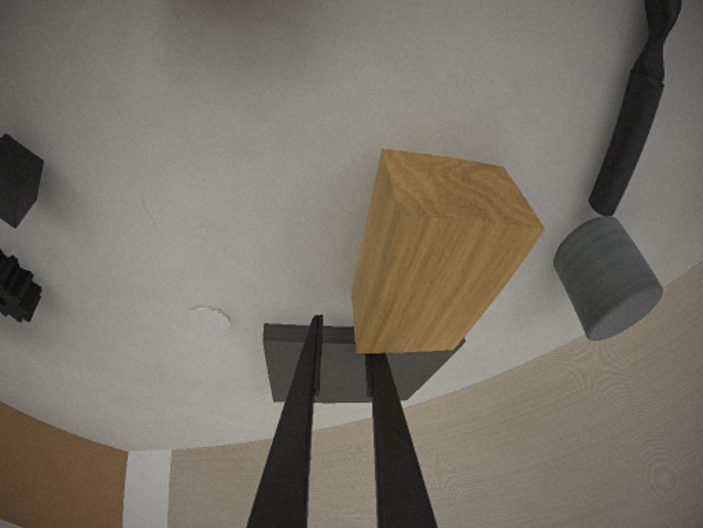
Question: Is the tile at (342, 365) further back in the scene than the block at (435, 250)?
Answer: yes

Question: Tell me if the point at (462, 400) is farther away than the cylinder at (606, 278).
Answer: yes

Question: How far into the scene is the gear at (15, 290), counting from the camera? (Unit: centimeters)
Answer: 9.8 cm

